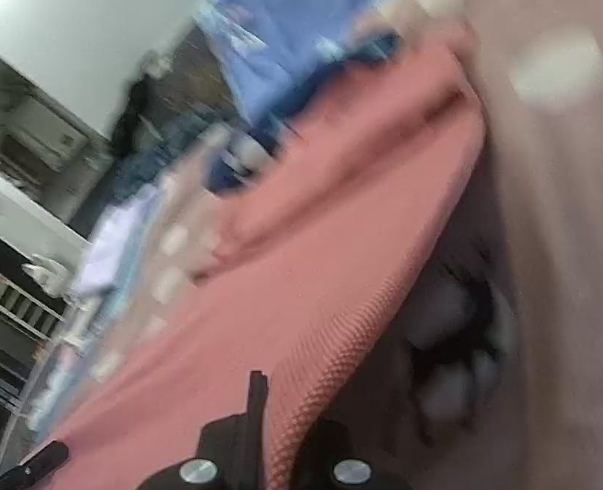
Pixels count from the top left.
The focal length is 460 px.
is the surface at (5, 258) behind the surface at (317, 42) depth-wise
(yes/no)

Yes.

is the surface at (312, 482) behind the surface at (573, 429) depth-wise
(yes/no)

No.

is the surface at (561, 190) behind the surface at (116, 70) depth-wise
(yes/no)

No.

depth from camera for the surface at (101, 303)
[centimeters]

107.3 cm.

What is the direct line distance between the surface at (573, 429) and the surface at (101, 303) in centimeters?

112.2 cm.

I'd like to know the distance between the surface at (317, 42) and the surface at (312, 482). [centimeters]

122.8 cm.

